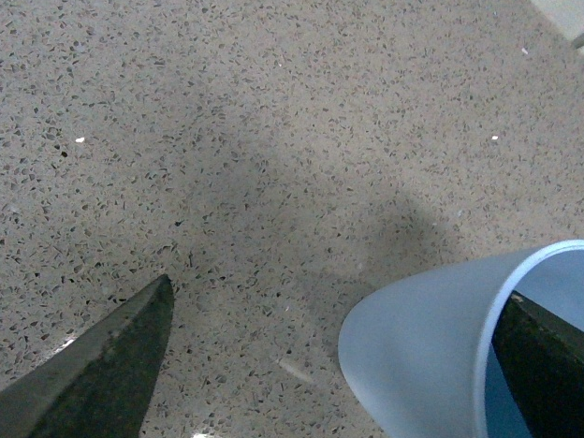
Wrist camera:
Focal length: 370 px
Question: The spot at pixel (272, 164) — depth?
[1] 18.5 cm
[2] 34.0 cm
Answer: 1

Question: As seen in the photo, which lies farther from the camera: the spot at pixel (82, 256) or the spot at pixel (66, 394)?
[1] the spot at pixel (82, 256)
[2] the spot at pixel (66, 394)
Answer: 1

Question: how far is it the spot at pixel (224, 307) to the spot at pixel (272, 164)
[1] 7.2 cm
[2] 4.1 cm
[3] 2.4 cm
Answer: 1

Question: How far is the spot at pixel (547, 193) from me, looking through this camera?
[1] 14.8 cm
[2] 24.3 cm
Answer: 2

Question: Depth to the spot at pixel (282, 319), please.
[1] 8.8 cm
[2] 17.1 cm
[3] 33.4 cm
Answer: 2

